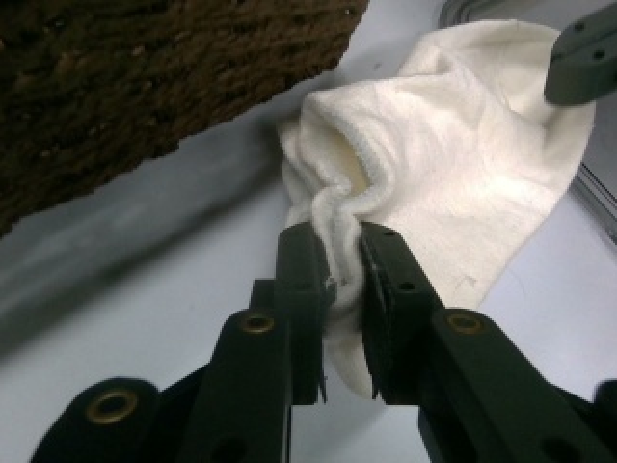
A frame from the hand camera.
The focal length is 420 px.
[request] Give the depth of the point at (x=110, y=78) relative to the camera.
A) 10 cm
B) 4 cm
[reply] A
[request] Give the depth of the bunched cuff at (x=340, y=224) relative to the camera.
A) 10 cm
B) 7 cm
[reply] A
[request] Give the depth of the point at (x=22, y=58) relative to the camera.
A) 11 cm
B) 8 cm
C) 5 cm
D) 16 cm
[reply] B
[request] Give the depth of the point at (x=509, y=284) relative to the camera.
A) 8 cm
B) 16 cm
[reply] B
[request] Give the depth of the point at (x=99, y=105) relative to the camera.
A) 10 cm
B) 5 cm
[reply] A
[request] Give the depth of the point at (x=565, y=267) relative to the camera.
A) 5 cm
B) 9 cm
C) 32 cm
D) 17 cm
[reply] D
[request] What's the z-distance of the point at (x=176, y=26) from the camera?
A) 23 cm
B) 15 cm
C) 6 cm
D) 10 cm
[reply] D
